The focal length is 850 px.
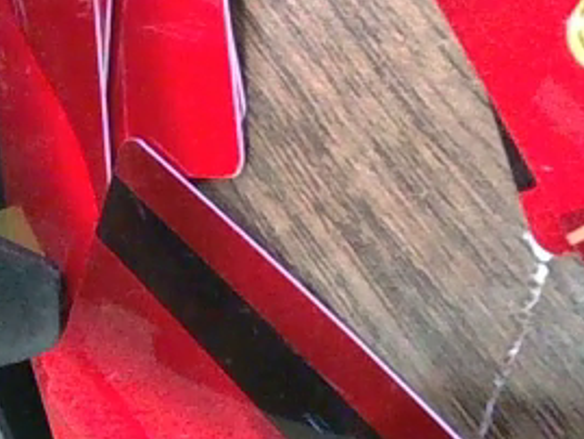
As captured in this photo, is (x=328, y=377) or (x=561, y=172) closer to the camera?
(x=561, y=172)

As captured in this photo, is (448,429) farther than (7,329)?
No

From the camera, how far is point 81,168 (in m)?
0.133

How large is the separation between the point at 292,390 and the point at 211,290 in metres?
0.018

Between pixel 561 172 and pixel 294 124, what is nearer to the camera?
pixel 561 172

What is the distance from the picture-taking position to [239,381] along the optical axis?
0.368ft

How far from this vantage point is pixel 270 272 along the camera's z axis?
0.106 meters

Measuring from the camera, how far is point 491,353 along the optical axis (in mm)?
85

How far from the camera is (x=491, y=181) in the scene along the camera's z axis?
0.272 ft

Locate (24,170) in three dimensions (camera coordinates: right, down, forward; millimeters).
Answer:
(-47, -9, 148)

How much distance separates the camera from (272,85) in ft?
0.340

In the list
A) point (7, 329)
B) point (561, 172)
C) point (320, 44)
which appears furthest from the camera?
point (7, 329)

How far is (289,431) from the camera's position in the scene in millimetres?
106

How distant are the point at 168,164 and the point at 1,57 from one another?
1.99 inches

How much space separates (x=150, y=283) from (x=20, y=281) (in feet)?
0.084

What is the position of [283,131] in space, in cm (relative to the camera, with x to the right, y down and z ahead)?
(-0.1, -1.1, 10.3)

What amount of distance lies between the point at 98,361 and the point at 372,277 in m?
0.061

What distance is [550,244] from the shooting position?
0.255 ft

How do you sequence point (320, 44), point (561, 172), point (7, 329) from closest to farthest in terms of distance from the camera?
point (561, 172), point (320, 44), point (7, 329)

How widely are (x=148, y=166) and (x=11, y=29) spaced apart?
0.044 metres

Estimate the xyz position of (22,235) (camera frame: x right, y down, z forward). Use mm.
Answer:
(-49, 3, 152)

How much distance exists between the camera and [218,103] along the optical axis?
0.355 feet

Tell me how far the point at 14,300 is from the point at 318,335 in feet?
0.198
